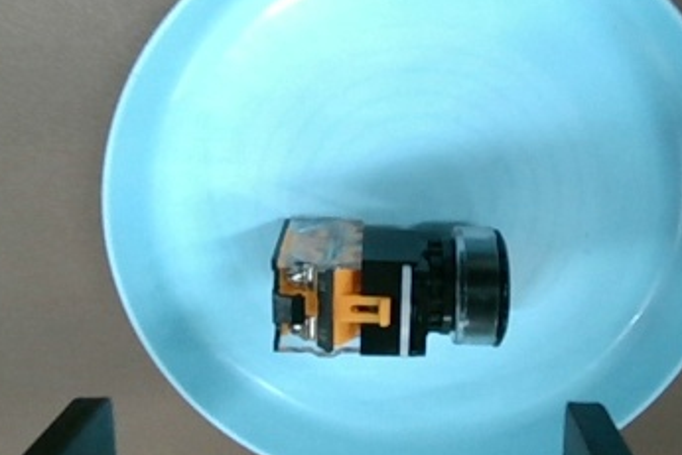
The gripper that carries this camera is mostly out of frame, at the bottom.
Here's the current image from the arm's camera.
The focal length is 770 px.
Operator: aim check on the light blue plate located at x=401, y=58, tolerance 0.04 m
[a] Yes
[b] No
Robot: b
